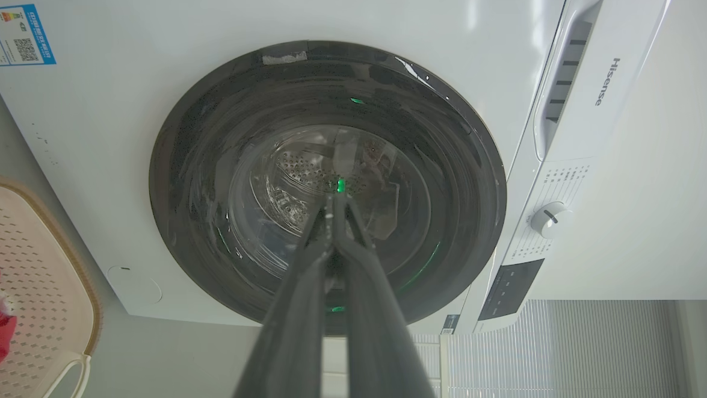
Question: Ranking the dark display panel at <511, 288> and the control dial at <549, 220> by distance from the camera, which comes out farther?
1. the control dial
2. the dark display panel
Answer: 2. the dark display panel

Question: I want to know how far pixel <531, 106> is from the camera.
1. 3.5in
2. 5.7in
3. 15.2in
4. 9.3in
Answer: 3. 15.2in

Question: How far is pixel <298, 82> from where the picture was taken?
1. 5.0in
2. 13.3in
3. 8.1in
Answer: 2. 13.3in

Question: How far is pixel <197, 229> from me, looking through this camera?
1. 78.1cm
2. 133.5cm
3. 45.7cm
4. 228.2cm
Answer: 3. 45.7cm

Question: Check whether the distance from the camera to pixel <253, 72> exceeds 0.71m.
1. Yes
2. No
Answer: 2. No

